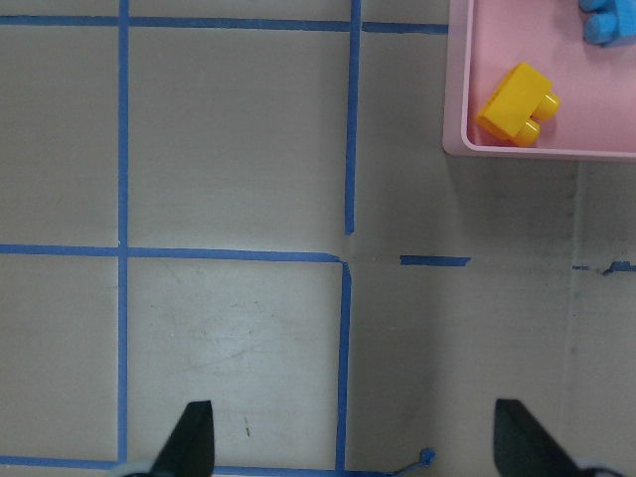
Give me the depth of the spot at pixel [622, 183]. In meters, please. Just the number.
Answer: 0.48
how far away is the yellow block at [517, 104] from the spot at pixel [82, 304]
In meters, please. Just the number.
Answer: 0.49
